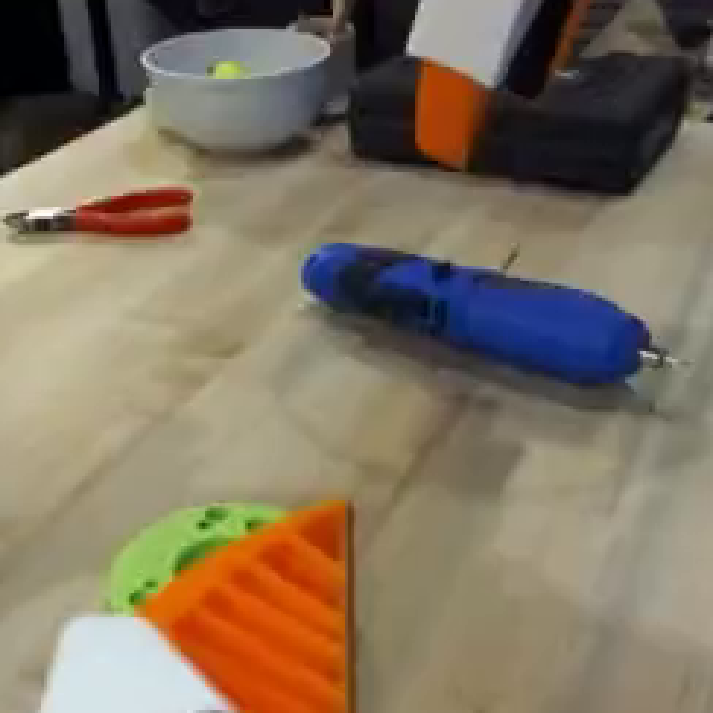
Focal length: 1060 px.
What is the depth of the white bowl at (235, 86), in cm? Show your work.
Actual span ≈ 14.6 cm
Edges: (145, 94), (329, 88)
Apparent span = sqrt((329 - 145)^2 + (94 - 88)^2) = 184 px
Depth = focal length * actual span / apparent span = 1060 * 14.6 / 184 = 84.1 cm
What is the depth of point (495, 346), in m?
0.560
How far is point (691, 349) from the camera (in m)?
0.587
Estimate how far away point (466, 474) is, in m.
0.497
